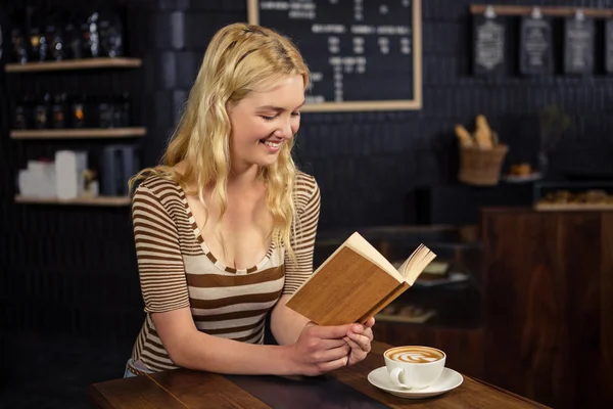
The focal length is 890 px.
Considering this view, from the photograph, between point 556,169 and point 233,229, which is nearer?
point 233,229

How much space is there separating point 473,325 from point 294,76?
190cm

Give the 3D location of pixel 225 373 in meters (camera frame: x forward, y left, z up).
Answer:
(1.91, 0.17, -0.36)

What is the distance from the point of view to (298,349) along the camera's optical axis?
1.83 meters

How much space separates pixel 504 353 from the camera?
12.4 ft

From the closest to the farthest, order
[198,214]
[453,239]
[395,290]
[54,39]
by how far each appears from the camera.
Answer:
[395,290] < [198,214] < [453,239] < [54,39]

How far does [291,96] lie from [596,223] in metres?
2.20

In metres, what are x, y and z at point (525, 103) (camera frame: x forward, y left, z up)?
(6.37, -1.57, 0.72)

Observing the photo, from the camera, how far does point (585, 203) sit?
150 inches

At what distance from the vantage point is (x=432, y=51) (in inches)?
236

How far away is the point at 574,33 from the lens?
6.41 m

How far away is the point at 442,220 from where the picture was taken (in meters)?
5.76

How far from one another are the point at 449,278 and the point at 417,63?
2680mm

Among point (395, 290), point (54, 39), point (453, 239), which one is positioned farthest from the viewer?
point (54, 39)

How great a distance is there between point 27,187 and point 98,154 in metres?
0.56

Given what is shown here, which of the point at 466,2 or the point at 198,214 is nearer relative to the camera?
the point at 198,214

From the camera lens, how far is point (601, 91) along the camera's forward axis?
260 inches

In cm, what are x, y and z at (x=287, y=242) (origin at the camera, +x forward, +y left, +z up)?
(212, 5, -9)

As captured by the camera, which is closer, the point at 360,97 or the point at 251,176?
the point at 251,176

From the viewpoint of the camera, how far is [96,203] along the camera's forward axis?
5250 mm

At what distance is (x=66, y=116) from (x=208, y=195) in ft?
11.7

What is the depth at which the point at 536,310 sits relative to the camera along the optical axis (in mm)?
3795

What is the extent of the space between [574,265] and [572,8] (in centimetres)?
325
